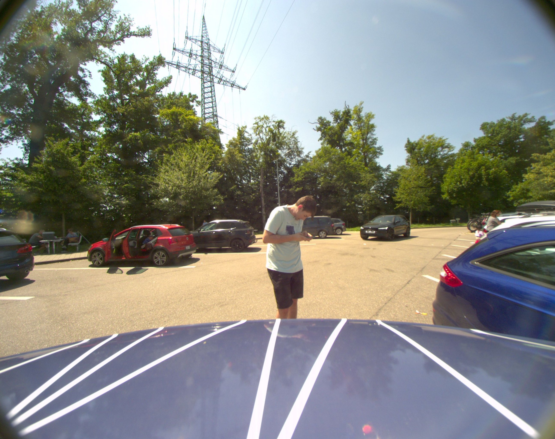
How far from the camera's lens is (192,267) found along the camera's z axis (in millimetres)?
7196

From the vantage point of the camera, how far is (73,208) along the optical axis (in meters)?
12.2

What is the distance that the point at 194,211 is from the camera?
1761 cm

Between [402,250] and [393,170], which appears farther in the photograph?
[393,170]

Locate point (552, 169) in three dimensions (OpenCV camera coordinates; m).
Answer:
(19.28, -3.65, 13.70)

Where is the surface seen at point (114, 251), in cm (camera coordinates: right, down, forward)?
(-602, 109, 717)

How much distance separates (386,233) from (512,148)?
6996 centimetres

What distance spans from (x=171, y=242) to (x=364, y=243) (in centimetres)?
1045

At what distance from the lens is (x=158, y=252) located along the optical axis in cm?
674

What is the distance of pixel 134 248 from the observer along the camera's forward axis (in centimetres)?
691

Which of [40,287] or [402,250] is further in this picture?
[402,250]

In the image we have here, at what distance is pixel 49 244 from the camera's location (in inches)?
388

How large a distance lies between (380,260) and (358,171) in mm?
25865

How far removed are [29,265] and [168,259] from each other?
345cm

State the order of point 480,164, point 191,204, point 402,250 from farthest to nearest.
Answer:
point 480,164, point 191,204, point 402,250

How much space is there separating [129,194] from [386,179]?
39.4 meters

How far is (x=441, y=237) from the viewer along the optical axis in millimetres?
13985

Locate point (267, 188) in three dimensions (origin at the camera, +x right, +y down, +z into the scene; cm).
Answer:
(-165, -496, 2884)

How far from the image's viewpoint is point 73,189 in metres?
12.4

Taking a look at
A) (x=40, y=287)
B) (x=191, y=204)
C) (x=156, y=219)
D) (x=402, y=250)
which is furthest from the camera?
(x=156, y=219)

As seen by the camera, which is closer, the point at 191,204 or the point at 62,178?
the point at 62,178

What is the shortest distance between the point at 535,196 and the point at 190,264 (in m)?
24.0

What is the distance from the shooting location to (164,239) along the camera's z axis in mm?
6922
